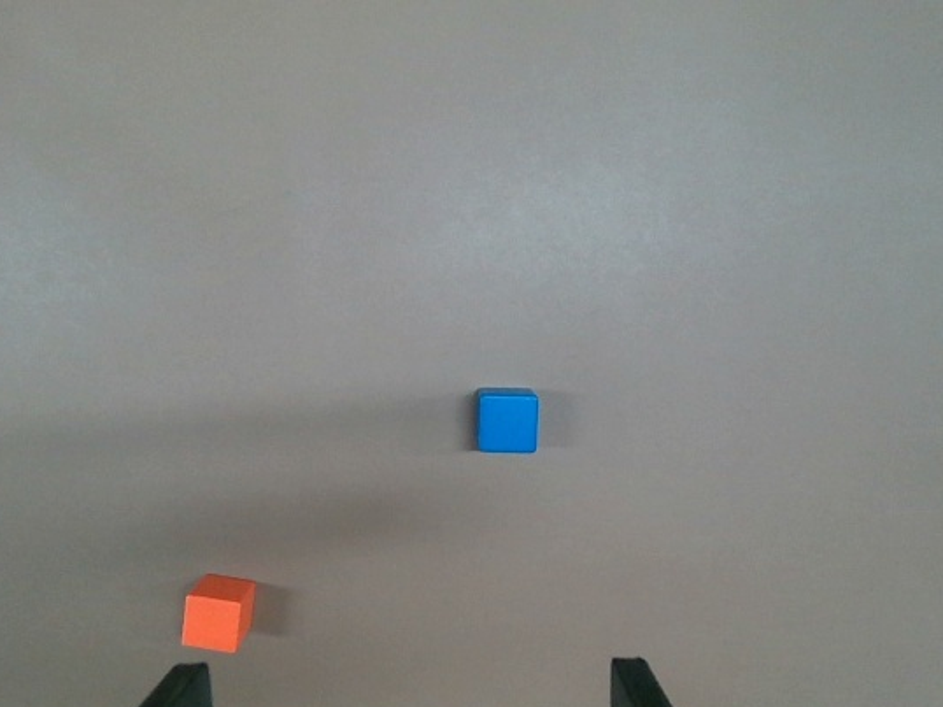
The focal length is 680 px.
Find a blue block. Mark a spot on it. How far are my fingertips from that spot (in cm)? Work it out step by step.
Where the fingertips would meet: pixel (411, 671), depth ~ 16.4 cm
Blue block: pixel (509, 411), depth ~ 56.9 cm
Ahead = object depth - fingertip depth = 56.9 - 16.4 = 40.5 cm
Right of the fingertips ~ 5.5 cm
Down from the fingertips ~ -7.0 cm
Straight-line distance = sqrt(ahead**2 + right**2 + down**2) = sqrt(40.5**2 + 5.5**2 + (-7.0)**2) = 41.5 cm
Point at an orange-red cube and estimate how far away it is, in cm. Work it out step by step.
Location: (219, 600)
Edge pixels: (212, 650), (224, 575)
Apparent size = sqrt((224 - 212)**2 + (650 - 575)**2) = 76 px
Real size ~ 6.7 cm
Distance from the camera = focal length * real size / apparent size = 680 * 6.7 / 76 = 59.9 cm
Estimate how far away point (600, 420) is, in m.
0.620
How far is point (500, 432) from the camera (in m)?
0.572
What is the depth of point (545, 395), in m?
0.616
